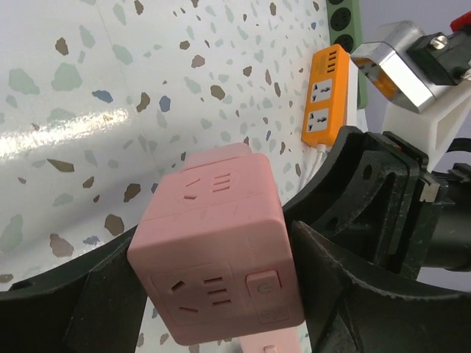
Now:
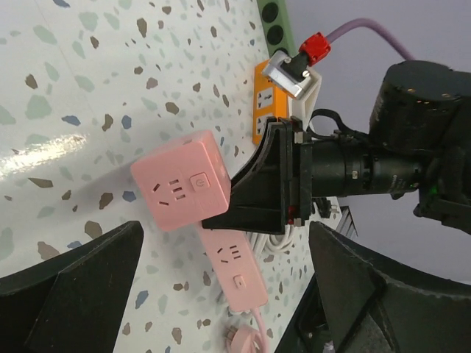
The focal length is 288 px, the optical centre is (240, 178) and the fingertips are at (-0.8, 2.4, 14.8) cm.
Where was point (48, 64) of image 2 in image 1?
[83, 28]
